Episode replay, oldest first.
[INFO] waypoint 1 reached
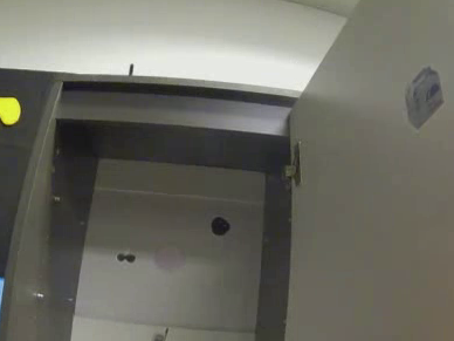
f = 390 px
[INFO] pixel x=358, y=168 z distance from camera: 35.3cm
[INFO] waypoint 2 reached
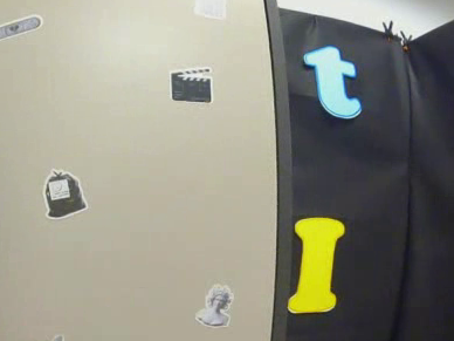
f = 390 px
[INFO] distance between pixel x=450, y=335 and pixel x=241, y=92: 91.3cm
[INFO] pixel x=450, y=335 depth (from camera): 78.9cm
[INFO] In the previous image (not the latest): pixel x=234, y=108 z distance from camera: 55.1cm
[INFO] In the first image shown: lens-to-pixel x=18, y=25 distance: 116.6cm
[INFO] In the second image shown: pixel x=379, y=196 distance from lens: 100.2cm
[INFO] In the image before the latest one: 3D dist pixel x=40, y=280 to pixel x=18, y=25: 119.4cm
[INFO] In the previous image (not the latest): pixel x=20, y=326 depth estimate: 38.3cm
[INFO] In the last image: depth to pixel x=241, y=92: 40.0cm
